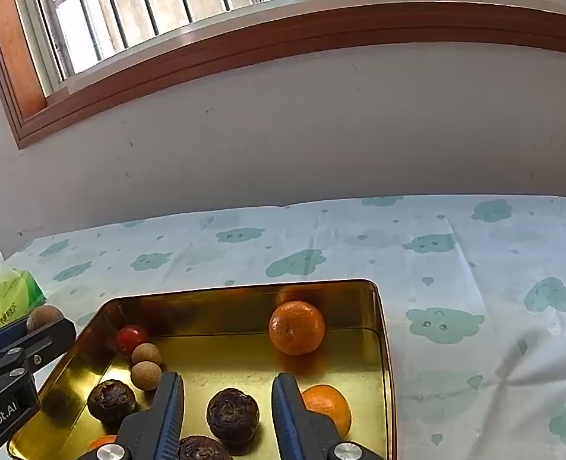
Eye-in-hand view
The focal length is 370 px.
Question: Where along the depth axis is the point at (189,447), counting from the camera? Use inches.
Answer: 7.0 in

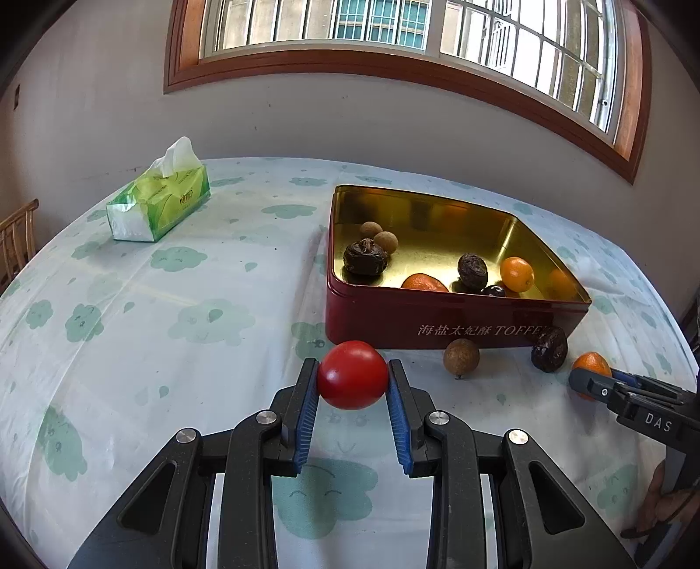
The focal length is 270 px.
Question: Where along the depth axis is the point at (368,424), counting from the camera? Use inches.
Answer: 5.5 in

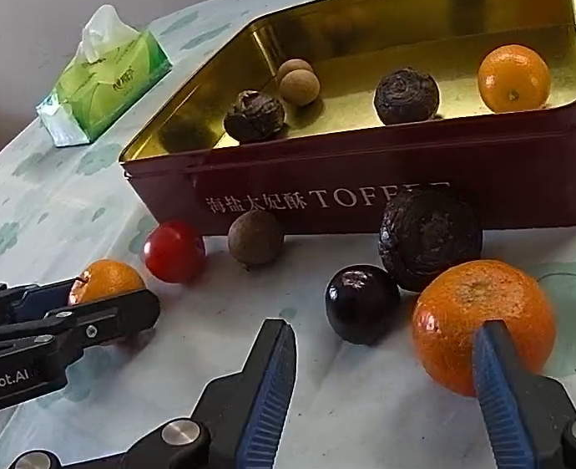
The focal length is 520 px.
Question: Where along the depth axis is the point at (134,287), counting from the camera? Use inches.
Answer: 9.0 in

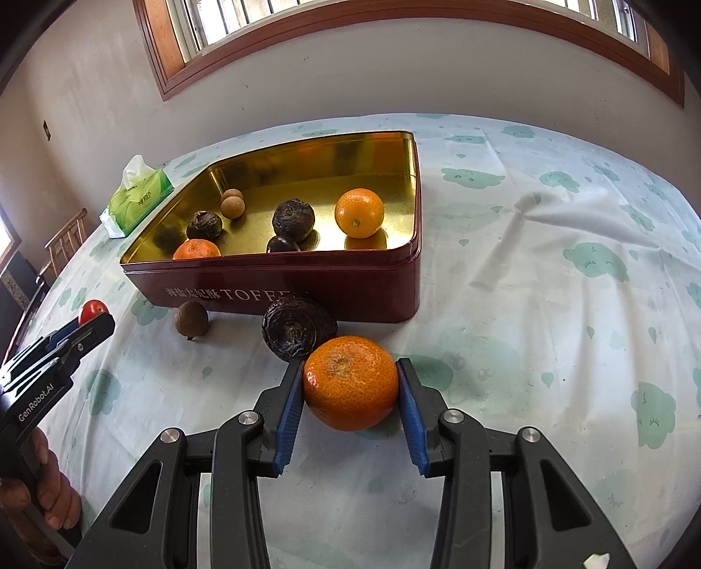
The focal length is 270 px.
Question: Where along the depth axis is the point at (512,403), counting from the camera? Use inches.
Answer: 4.1 in

